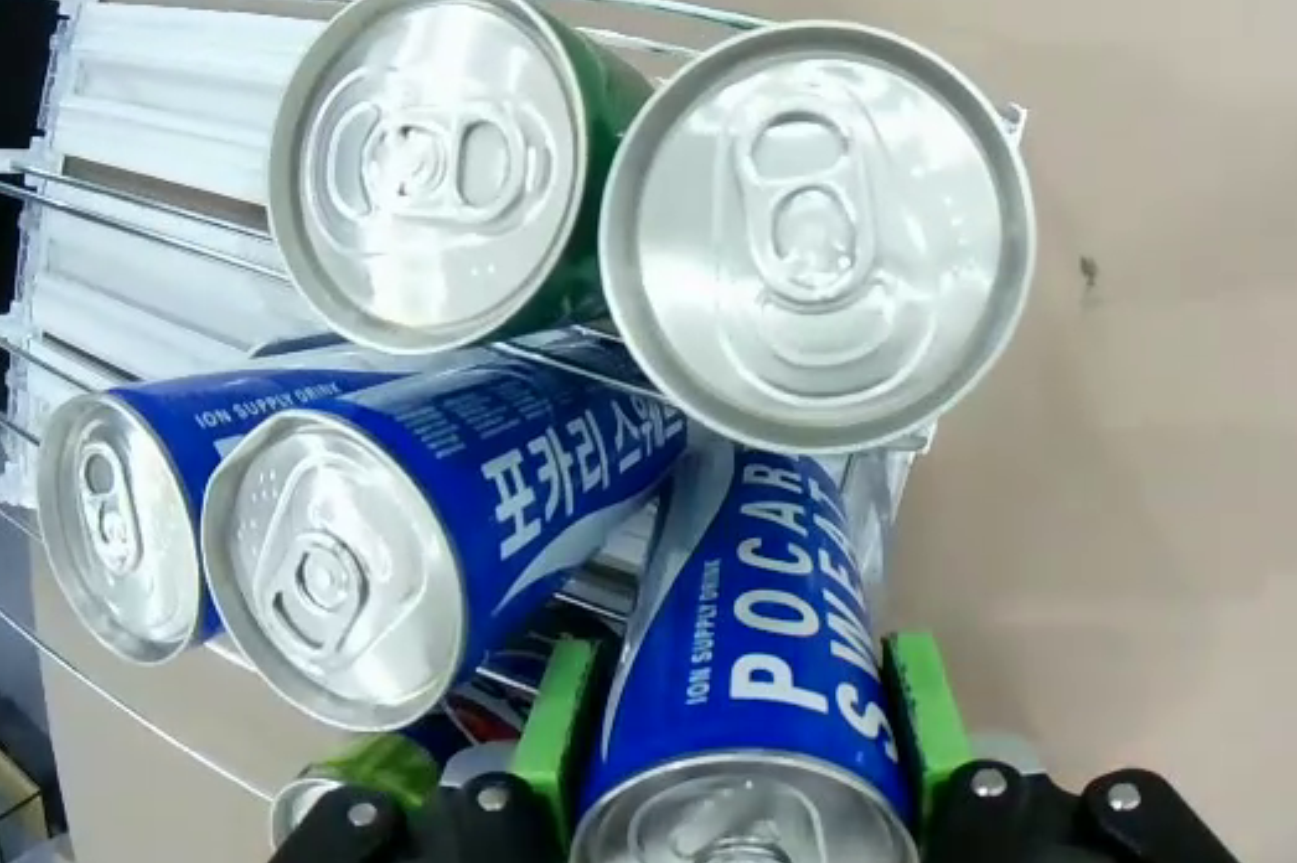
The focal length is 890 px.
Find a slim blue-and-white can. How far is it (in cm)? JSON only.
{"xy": [740, 834], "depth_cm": 10.7}
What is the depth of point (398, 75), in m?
0.11
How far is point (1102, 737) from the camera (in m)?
0.26
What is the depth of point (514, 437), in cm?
14.5
